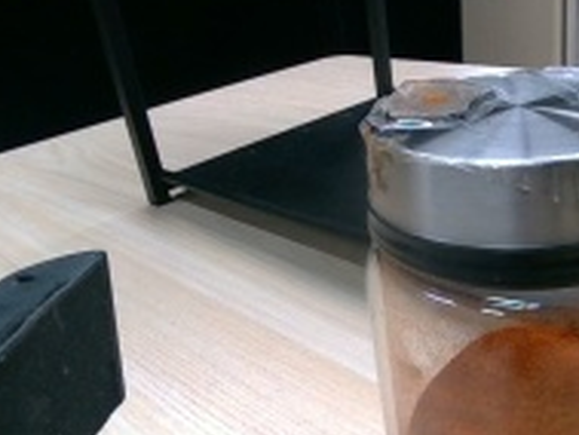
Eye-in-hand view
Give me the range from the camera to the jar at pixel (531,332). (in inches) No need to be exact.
The jar at pixel (531,332) sits about 4 inches away.
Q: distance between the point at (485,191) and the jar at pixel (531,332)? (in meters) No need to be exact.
About 0.03 meters apart.
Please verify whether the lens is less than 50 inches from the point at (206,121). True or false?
True.
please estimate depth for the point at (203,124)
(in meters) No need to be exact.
That's 0.63 meters.
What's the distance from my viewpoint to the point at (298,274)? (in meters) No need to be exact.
0.35 meters, roughly.
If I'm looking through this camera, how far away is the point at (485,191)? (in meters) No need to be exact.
Close to 0.11 meters.
